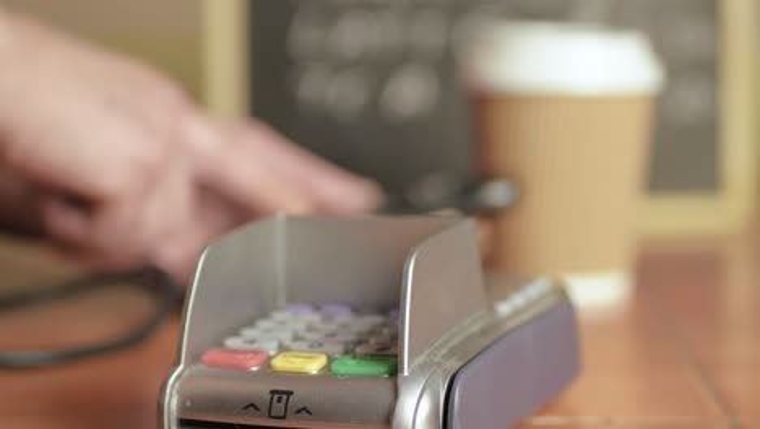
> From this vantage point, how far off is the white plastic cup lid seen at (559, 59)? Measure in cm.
roughly 72.5 cm
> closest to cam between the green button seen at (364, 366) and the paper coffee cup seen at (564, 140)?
the green button
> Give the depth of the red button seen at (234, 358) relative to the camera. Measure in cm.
roughly 51.2 cm
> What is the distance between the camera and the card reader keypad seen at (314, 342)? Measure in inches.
roughly 20.9 in
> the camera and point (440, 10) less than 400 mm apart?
no
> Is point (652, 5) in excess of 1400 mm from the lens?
no
